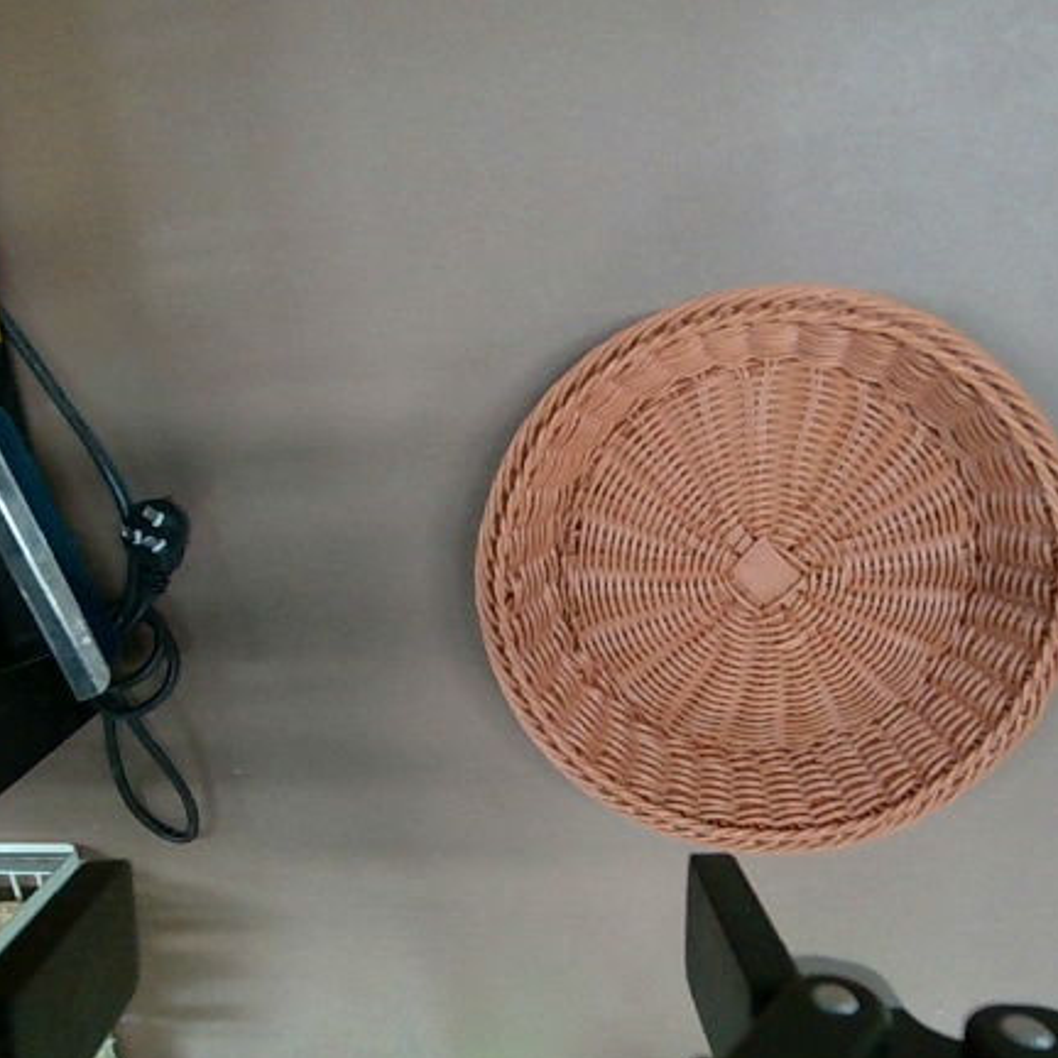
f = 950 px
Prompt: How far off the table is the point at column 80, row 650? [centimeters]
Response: 9.7 cm

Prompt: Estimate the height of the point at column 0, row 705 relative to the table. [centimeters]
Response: 9.0 cm

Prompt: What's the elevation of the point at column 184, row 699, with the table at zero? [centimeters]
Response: 0.0 cm

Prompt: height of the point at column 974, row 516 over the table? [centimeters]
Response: 1.6 cm

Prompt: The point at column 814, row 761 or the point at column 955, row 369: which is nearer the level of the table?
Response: The point at column 814, row 761

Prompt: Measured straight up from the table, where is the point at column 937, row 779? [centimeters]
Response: 5.5 cm

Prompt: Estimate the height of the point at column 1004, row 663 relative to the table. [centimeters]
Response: 4.0 cm

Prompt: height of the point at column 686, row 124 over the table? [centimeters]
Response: 0.0 cm

